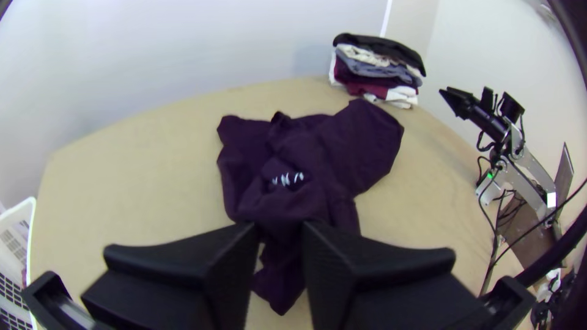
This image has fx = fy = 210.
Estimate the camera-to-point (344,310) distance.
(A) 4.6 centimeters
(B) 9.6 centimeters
(A)

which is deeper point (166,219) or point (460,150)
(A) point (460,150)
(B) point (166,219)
(A)

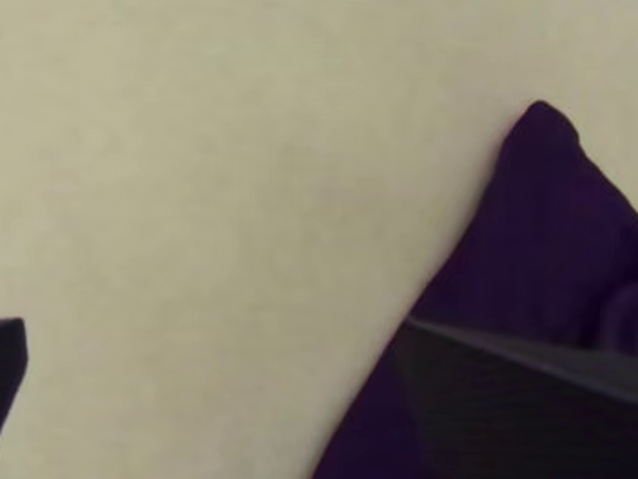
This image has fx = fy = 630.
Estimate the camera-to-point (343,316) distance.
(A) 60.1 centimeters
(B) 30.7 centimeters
(B)

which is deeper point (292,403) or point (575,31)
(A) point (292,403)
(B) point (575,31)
(B)

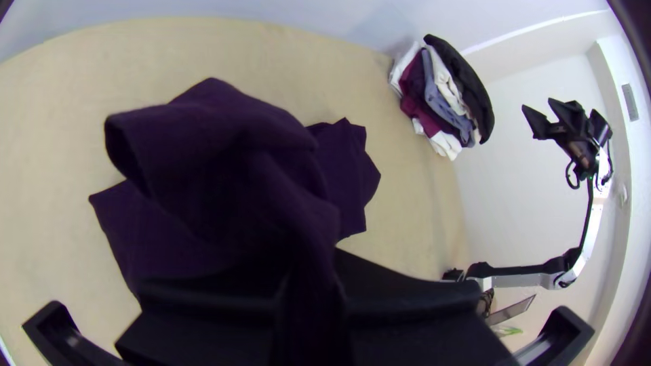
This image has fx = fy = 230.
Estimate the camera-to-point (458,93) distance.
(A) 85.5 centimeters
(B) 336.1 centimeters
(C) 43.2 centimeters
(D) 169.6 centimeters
(C)

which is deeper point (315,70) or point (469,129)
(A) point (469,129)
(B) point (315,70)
(A)

